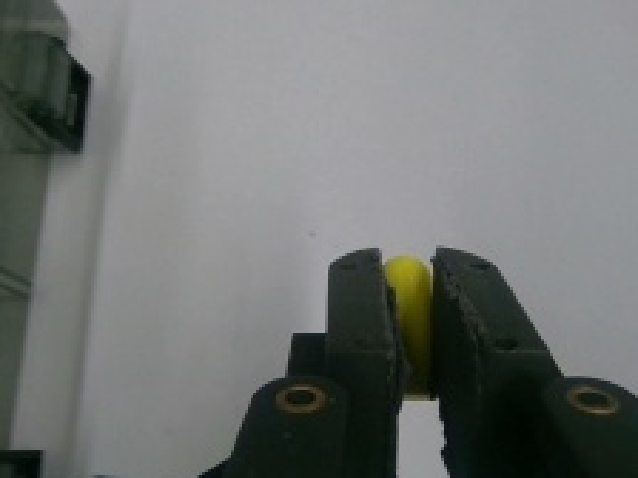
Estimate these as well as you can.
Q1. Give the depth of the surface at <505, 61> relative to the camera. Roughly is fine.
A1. 0.22 meters

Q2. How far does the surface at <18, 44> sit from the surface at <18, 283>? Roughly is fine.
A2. 0.07 meters

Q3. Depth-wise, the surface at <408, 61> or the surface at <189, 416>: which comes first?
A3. the surface at <189, 416>

